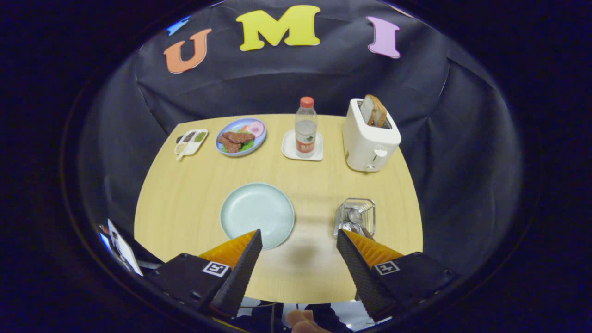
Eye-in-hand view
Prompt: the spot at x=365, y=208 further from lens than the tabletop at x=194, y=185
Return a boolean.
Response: False

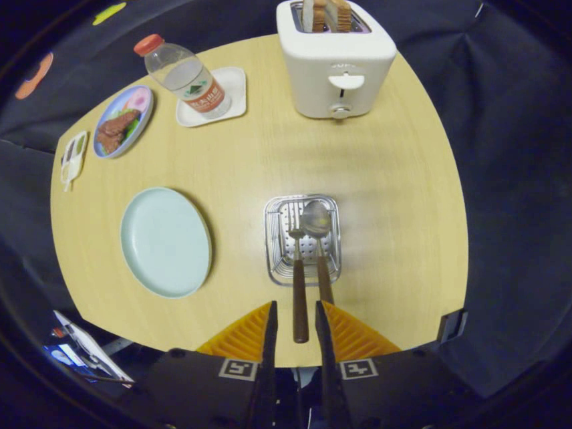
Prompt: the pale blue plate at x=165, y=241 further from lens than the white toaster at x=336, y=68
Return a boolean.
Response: True

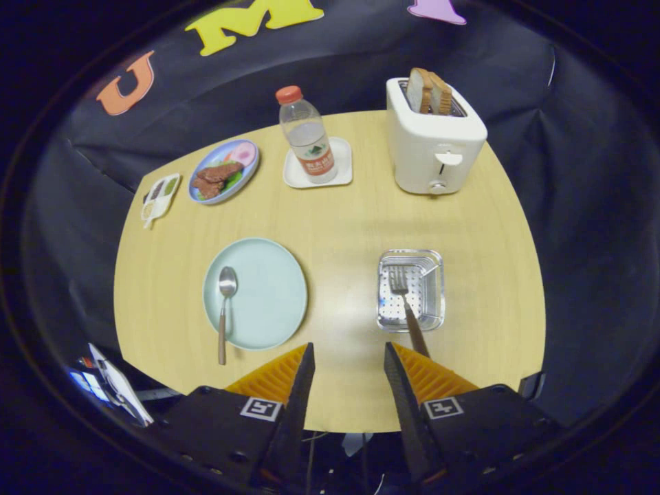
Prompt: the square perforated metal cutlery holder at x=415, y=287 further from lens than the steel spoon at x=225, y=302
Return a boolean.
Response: False

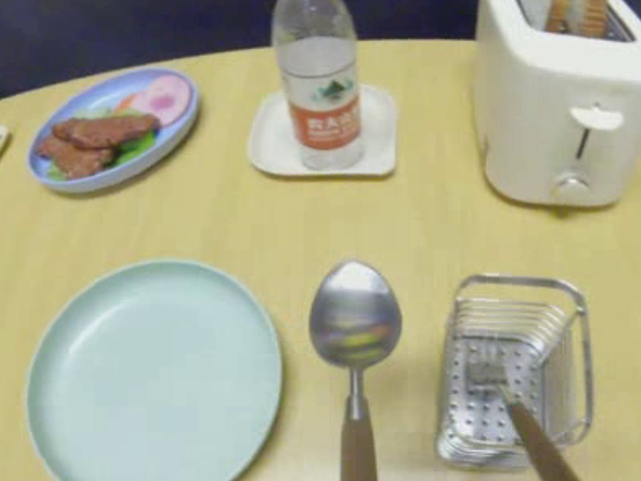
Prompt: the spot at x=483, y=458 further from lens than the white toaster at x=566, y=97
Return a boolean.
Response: False

